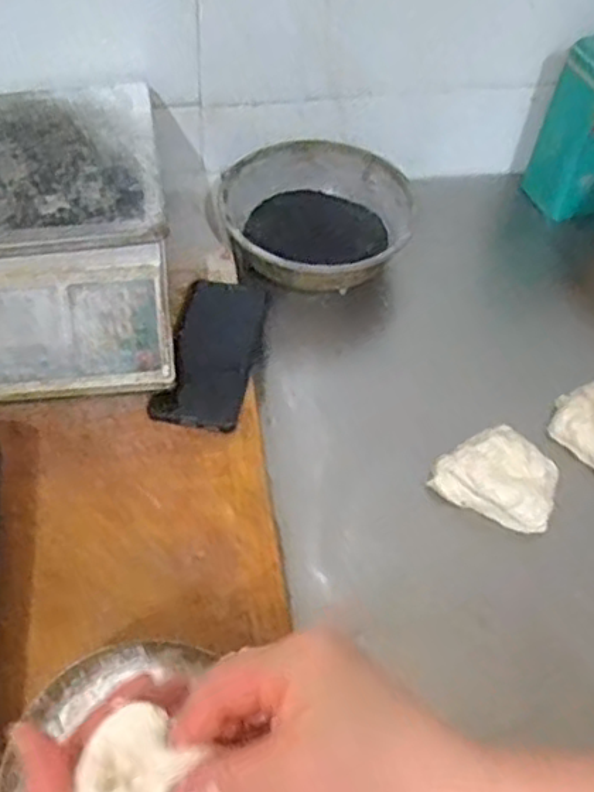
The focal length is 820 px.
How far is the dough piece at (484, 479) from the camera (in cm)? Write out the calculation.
Endpoints: (436, 460), (552, 511)
Real span: about 10.3 cm
Apparent span = sqrt((552 - 436)^2 + (511 - 460)^2) = 127 px
Distance from the camera = focal length * real span / apparent span = 820 * 10.3 / 127 = 66.5 cm
